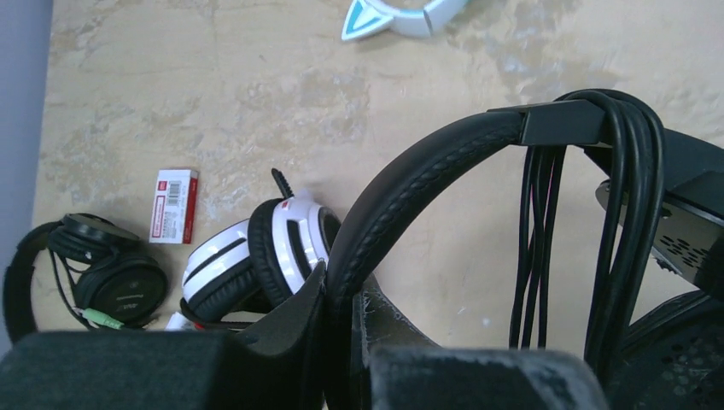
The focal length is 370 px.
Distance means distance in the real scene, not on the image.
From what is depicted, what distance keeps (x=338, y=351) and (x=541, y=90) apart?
320 millimetres

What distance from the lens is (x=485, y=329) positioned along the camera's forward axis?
31.0cm

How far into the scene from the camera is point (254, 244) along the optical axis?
252 mm

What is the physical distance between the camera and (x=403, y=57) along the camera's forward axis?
0.363 meters

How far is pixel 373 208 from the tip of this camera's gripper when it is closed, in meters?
0.054

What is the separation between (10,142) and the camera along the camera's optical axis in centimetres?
42.6

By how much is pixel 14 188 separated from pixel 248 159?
0.293 metres

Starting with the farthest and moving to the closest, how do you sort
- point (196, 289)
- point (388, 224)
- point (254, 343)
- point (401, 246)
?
point (401, 246), point (196, 289), point (388, 224), point (254, 343)

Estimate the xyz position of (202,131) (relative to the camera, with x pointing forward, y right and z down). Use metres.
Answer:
(0.391, -0.176, -0.083)

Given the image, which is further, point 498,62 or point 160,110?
point 160,110

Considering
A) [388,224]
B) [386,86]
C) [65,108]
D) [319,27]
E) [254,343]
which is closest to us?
[254,343]

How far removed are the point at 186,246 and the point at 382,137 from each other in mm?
226

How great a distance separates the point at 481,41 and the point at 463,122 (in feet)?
0.967

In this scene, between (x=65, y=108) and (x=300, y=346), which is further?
(x=65, y=108)

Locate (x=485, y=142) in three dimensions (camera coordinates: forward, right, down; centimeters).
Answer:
(10.0, 3.2, -1.8)

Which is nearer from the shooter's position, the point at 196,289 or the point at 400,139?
the point at 196,289

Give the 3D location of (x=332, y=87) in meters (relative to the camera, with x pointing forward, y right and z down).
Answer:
(0.372, -0.036, -0.122)

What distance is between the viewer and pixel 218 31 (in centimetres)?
40.8

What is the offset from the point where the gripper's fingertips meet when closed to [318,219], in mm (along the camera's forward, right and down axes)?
(120, -28, -17)

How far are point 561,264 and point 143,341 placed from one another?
33.2cm

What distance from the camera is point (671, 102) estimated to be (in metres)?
0.313

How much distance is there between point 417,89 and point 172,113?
26.8cm

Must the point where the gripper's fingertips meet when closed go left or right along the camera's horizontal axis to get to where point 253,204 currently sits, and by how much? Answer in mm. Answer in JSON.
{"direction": "left", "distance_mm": 106}

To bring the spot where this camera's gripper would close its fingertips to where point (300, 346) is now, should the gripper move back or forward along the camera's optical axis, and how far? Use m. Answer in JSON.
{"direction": "back", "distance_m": 0.068}

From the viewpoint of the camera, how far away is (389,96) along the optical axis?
35.9 centimetres

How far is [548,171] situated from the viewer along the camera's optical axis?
12.6 cm

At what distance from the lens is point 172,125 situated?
1.308 ft
